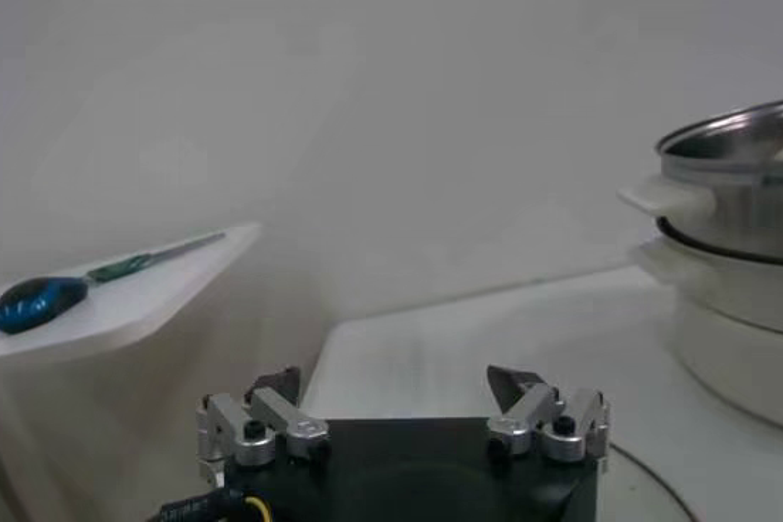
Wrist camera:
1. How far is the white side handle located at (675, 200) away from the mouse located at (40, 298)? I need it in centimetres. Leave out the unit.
55.0
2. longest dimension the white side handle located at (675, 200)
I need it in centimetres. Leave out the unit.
7.4
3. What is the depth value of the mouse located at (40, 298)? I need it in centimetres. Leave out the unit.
42.5
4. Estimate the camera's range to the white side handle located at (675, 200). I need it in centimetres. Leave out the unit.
35.7
